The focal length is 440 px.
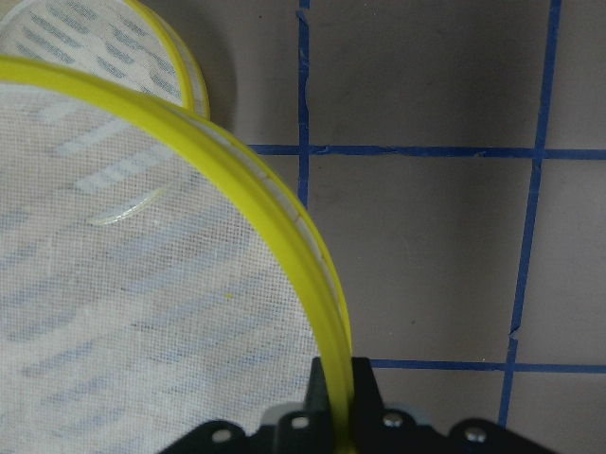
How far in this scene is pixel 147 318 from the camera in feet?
0.54

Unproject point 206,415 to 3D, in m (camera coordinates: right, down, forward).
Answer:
(-0.037, 0.072, 0.167)

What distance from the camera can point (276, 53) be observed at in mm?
433

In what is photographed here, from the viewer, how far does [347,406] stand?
128mm

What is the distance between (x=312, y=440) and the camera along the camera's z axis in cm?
10.6

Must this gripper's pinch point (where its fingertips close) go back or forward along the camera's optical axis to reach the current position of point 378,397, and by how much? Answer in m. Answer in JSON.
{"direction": "back", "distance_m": 0.032}

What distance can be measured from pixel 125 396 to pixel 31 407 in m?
0.04

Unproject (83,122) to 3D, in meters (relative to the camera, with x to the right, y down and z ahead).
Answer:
(-0.074, -0.035, 0.148)

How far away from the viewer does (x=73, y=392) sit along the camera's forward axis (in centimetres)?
17.1

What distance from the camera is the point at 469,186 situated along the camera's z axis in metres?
0.45

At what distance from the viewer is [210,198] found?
152 mm

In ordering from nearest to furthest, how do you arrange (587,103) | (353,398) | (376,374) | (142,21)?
(353,398)
(142,21)
(587,103)
(376,374)

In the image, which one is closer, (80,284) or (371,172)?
(80,284)

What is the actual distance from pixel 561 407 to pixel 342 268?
0.30 m

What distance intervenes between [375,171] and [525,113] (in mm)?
157

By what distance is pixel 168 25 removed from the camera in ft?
1.36

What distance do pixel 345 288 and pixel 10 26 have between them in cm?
41.1

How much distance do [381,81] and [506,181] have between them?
6.42 inches

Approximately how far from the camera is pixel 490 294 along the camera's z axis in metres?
0.48

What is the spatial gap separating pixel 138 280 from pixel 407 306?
373mm

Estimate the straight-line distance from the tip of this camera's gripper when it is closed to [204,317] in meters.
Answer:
0.06

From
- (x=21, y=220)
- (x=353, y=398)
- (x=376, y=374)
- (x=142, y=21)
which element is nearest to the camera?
(x=353, y=398)

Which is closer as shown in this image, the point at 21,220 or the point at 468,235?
the point at 21,220

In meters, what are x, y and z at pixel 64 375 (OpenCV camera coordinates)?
(-0.093, 0.057, 0.170)

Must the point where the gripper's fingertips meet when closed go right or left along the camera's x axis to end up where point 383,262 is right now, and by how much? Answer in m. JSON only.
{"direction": "right", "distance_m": 0.073}

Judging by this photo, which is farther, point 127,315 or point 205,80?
point 205,80

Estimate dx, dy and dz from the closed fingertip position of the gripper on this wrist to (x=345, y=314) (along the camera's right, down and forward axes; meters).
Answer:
(0.003, -0.025, 0.005)
